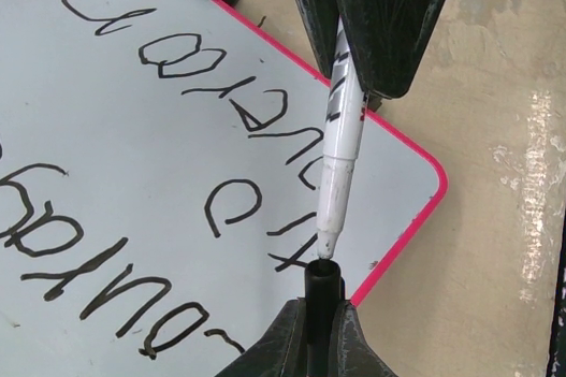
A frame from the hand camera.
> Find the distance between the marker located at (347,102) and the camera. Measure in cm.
About 11.5 centimetres from the camera.
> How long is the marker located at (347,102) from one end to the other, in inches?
It measures roughly 2.1 inches.
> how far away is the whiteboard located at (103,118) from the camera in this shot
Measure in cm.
Looks like 26.7 centimetres.
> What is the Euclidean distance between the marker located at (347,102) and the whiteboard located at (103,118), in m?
Just about 0.212 metres.
